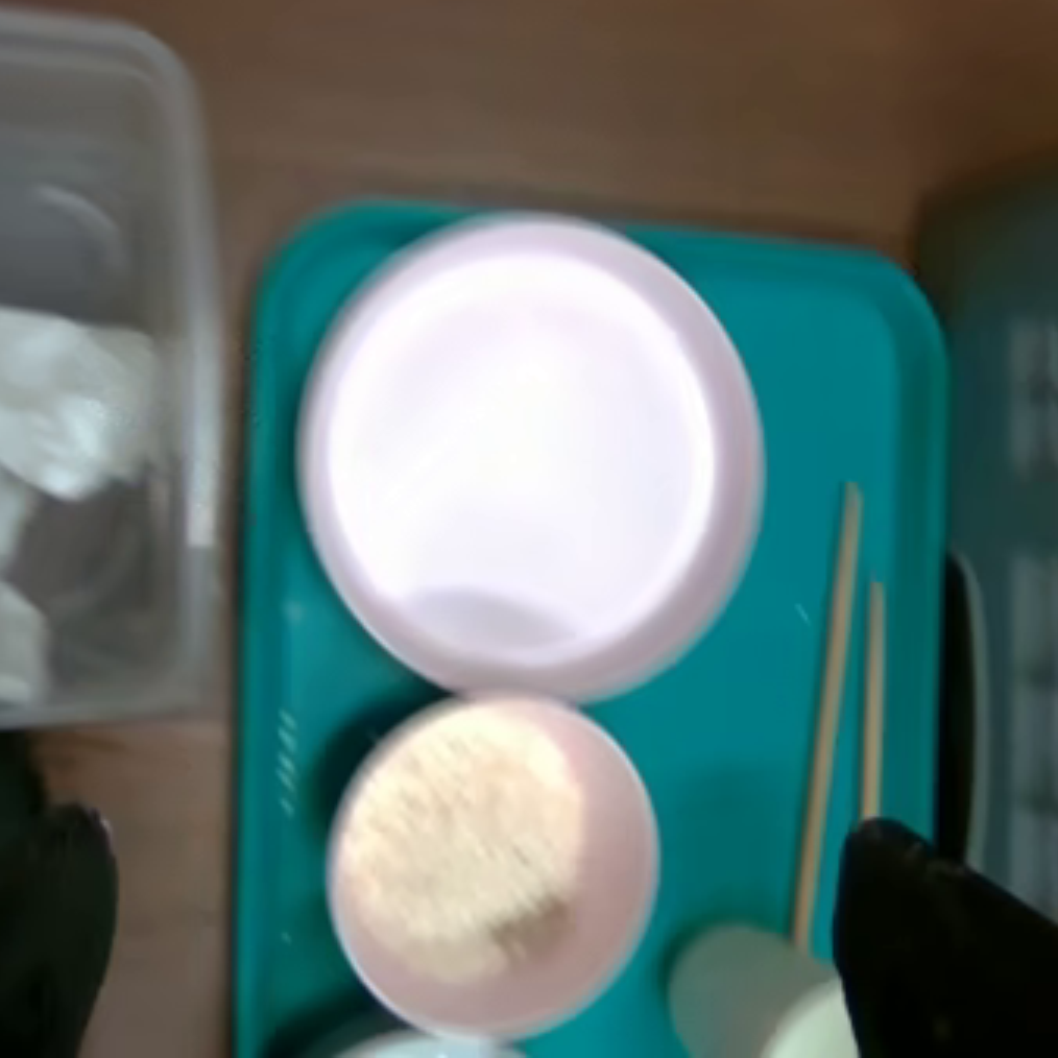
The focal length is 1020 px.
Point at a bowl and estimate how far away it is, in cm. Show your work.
Pixel: (499, 981)
Opposite edges: (330, 867), (658, 867)
Span in pixels = 658 - 330 = 328 px
Actual span ≈ 12.0 cm
Distance = focal length · actual span / span in pixels = 1020 · 12.0 / 328 = 37.3 cm
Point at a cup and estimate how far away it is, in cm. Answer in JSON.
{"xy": [759, 996], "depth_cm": 37.8}
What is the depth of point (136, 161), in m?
0.351
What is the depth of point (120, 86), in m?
0.282
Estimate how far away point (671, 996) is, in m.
0.425
